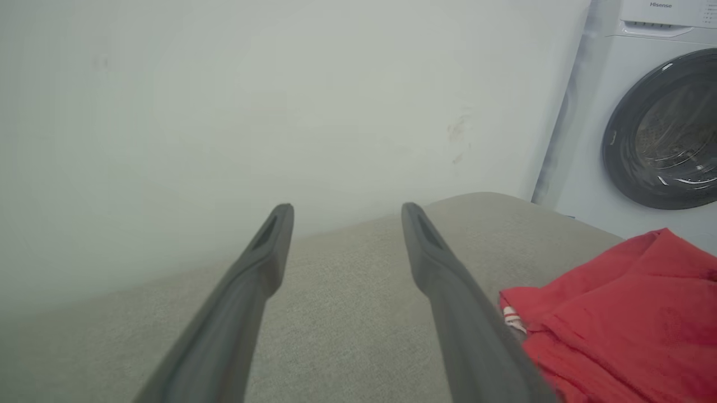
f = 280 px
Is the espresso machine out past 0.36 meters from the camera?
I can't see the espresso machine here.
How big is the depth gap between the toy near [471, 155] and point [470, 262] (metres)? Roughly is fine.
I can't tell, because I don't see any toy.
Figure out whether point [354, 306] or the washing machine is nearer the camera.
Point [354, 306]
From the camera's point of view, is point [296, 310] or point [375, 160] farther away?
Point [375, 160]
